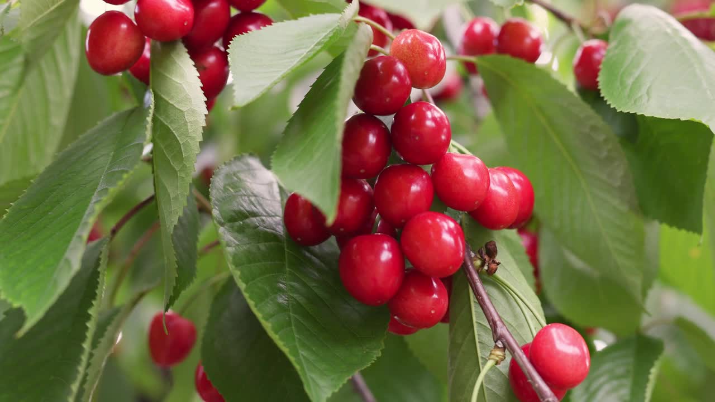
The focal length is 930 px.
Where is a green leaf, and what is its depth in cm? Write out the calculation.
Location: (571, 173)
Edges: (504, 56), (637, 302)
Size in the image = √((637 − 504)² + (302 − 56)²) = 280 px
True size ≈ 11.0 cm
Depth = focal length × true size / size in the image = 930 × 11.0 / 280 = 36.5 cm
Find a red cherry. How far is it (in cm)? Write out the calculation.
Location: (372, 268)
Edges: (370, 234), (374, 305)
Size in the image = √((374 − 370)² + (305 − 234)²) = 71 px
True size ≈ 2.1 cm
Depth = focal length × true size / size in the image = 930 × 2.1 / 71 = 27.5 cm
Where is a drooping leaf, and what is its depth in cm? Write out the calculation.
Location: (173, 142)
Edges: (166, 305), (175, 41)
Size in the image = √((175 − 166)² + (305 − 41)²) = 264 px
True size ≈ 8.2 cm
Depth = focal length × true size / size in the image = 930 × 8.2 / 264 = 28.9 cm
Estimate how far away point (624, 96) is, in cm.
31.3
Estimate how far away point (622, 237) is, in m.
0.356
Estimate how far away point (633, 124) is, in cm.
37.9
